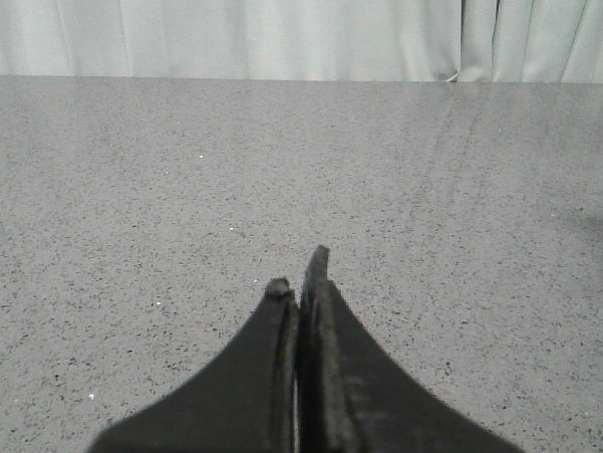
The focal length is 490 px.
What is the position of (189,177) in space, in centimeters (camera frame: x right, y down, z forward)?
(-11.8, -5.2, 51.5)

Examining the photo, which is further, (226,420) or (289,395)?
(289,395)

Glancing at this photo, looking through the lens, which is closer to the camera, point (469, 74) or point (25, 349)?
point (25, 349)

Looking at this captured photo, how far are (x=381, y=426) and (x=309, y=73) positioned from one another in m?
0.779

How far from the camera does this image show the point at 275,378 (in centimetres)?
7.4

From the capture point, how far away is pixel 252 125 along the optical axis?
0.635 meters

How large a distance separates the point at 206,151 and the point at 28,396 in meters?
0.334

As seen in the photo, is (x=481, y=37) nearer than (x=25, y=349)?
No

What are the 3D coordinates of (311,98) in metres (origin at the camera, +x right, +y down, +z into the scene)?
(0.015, -0.189, 0.722)

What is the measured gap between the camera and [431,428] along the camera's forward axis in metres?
0.062

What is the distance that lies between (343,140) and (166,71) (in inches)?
13.56

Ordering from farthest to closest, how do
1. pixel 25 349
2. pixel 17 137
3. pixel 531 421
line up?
pixel 17 137 → pixel 25 349 → pixel 531 421

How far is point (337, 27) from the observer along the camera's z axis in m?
0.750

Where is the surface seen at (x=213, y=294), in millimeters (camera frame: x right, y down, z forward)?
(-65, 50, 368)

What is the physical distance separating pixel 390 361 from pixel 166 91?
71.3cm

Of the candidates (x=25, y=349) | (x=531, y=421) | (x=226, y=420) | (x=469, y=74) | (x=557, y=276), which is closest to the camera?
(x=226, y=420)

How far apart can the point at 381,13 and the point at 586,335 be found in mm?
570

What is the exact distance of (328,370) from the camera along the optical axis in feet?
0.255

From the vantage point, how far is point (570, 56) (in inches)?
31.25

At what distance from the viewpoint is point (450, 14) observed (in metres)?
0.741

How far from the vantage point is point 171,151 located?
566mm

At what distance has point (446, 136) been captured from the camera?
24.47 inches
